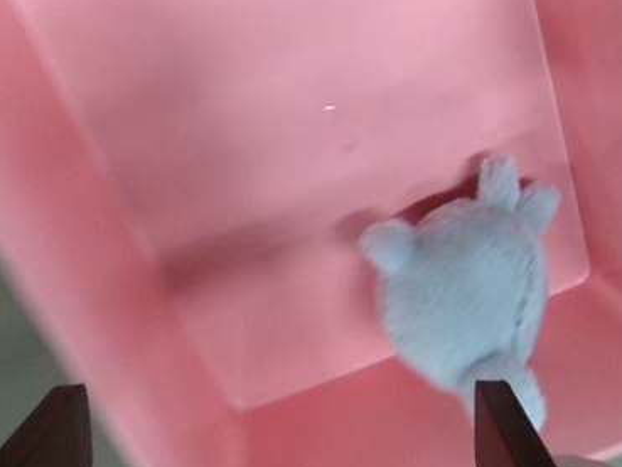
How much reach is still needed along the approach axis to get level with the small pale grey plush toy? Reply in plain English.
12.1 centimeters along the approach axis.
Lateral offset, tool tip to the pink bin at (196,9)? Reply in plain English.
4.5 centimeters to the left, more or less.
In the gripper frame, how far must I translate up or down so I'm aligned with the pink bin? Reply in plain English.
10.9 centimeters up in the tool frame.
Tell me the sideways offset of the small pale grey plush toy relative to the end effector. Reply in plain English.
It comes to 7.2 centimeters to the right.
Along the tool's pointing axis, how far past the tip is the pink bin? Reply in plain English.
Approx. 13.7 centimeters.
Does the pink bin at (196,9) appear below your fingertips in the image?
No.
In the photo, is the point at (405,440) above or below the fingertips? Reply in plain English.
In the photo, the point at (405,440) is below the fingertips.
